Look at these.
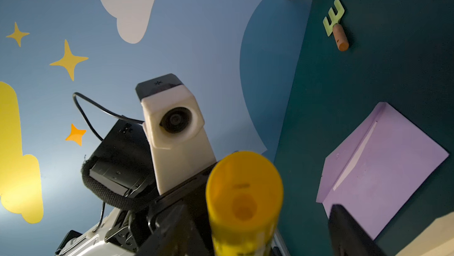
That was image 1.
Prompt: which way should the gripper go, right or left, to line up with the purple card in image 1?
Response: Right.

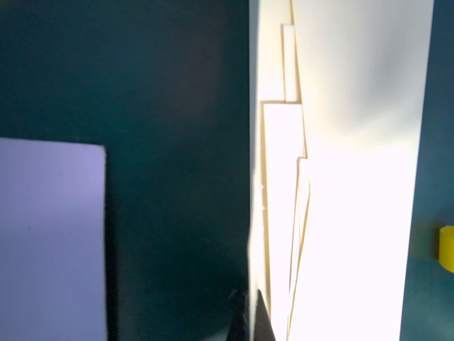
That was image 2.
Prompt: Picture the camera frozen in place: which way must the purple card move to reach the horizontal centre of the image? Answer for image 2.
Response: Right.

